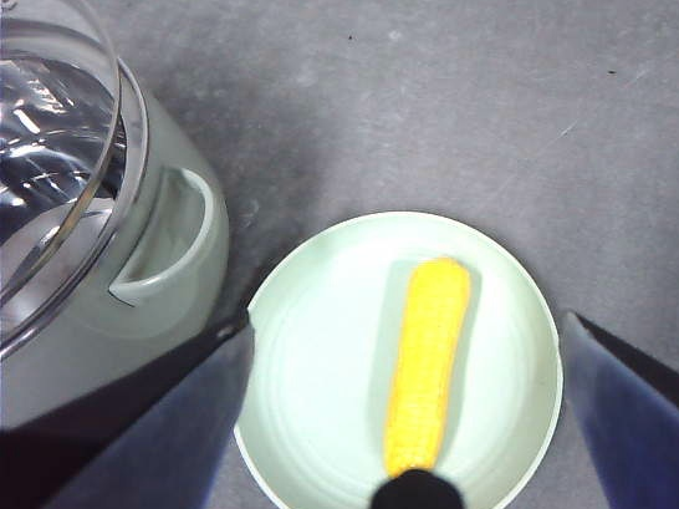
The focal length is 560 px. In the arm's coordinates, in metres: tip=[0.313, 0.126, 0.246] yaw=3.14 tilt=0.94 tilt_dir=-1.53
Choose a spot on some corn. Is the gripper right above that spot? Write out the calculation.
Corn: at (438, 295)
Spot straight below the gripper: (422, 463)
Error right in the image ≈ 0.011 m
Error up in the image ≈ 0.092 m
Image right, in the arm's axes = (cos(yaw), sin(yaw)) = (cos(3.14), sin(3.14)) = (-1.000, 0.002)
Image up, in the arm's axes = (-sin(yaw), cos(yaw)) = (-0.002, -1.000)
Move = error right * image right + error up * image up = 0.011 * (-1.000, 0.002) + 0.092 * (-0.002, -1.000) = (-0.011, -0.092) m
Target = tip + move = (0.313, 0.126) + (-0.011, -0.092) = (0.302, 0.034) m
Distance to move = sqrt((-0.011)^2 + (-0.092)^2) = 0.093 m
Lined up (within 0.02 m)? 0.093 >= 0.02, so no
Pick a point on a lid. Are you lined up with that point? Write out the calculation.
Lid: at (59, 67)
Spot straight below the gripper: (422, 463)
Error right in the image ≈ -0.223 m
Error up in the image ≈ 0.215 m
Image right, in the arm's axes = (cos(yaw), sin(yaw)) = (cos(3.14), sin(3.14)) = (-1.000, 0.002)
Image up, in the arm's axes = (-sin(yaw), cos(yaw)) = (-0.002, -1.000)
Move = error right * image right + error up * image up = -0.223 * (-1.000, 0.002) + 0.215 * (-0.002, -1.000) = (0.223, -0.215) m
Target = tip + move = (0.313, 0.126) + (0.223, -0.215) = (0.536, -0.089) m
Distance to move = sqrt(0.223^2 + (-0.215)^2) = 0.310 m
Lined up (within 0.02 m)? 0.310 >= 0.02, so no
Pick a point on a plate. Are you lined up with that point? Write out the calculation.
Plate: at (327, 310)
Spot straight below the gripper: (422, 463)
Error right in the image ≈ -0.063 m
Error up in the image ≈ 0.099 m
Image right, in the arm's axes = (cos(yaw), sin(yaw)) = (cos(3.14), sin(3.14)) = (-1.000, 0.002)
Image up, in the arm's axes = (-sin(yaw), cos(yaw)) = (-0.002, -1.000)
Move = error right * image right + error up * image up = -0.063 * (-1.000, 0.002) + 0.099 * (-0.002, -1.000) = (0.063, -0.099) m
Target = tip + move = (0.313, 0.126) + (0.063, -0.099) = (0.376, 0.027) m
Distance to move = sqrt(0.063^2 + (-0.099)^2) = 0.117 m
Lined up (within 0.02 m)? 0.117 >= 0.02, so no
